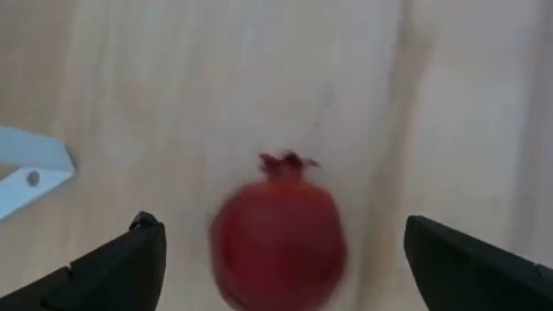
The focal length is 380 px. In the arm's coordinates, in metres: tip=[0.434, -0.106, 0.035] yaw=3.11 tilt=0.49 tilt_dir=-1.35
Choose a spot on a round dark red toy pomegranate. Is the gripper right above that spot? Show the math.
Round dark red toy pomegranate: pixel (280, 250)
Going straight down, the gripper lands at: (284, 229)
Error right in the image ≈ -0.001 m
Error up in the image ≈ -0.005 m
Image right, in the arm's axes = (cos(yaw), sin(yaw)) = (cos(3.11), sin(3.11)) = (-1.000, 0.032)
Image up, in the arm's axes = (-sin(yaw), cos(yaw)) = (-0.032, -1.000)
Move = error right · image right + error up · image up = -0.001 · (-1.000, 0.032) + (-0.005) · (-0.032, -1.000) = (0.001, 0.005) m
New position = tip + move = (0.434, -0.106) + (0.001, 0.005) = (0.435, -0.101) m
Length of the move = √(0.001² + 0.005²) = 0.005 m
Lined up (within 0.02 m)? 0.005 < 0.02, so yes
